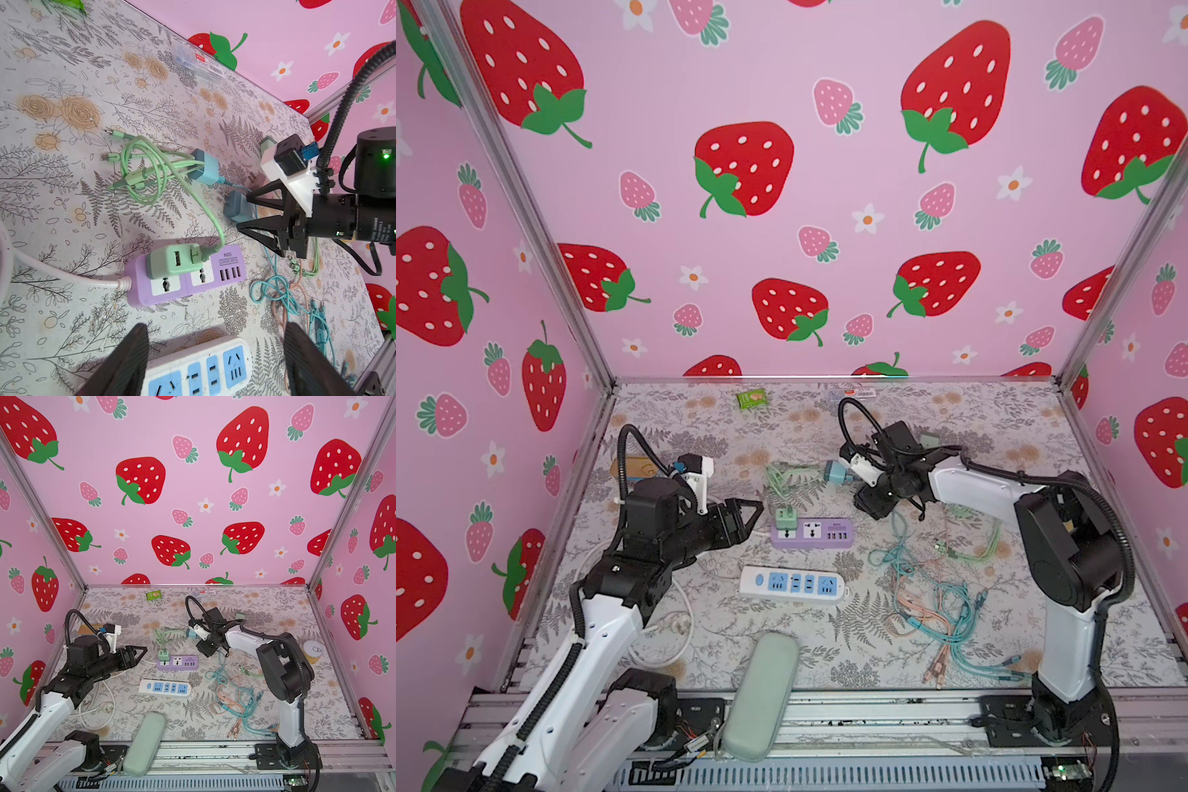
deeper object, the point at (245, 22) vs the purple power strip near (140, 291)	point at (245, 22)
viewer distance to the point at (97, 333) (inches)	8.6
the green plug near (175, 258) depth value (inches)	8.1
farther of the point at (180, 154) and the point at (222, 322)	point at (180, 154)
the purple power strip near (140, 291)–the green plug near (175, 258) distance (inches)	2.1
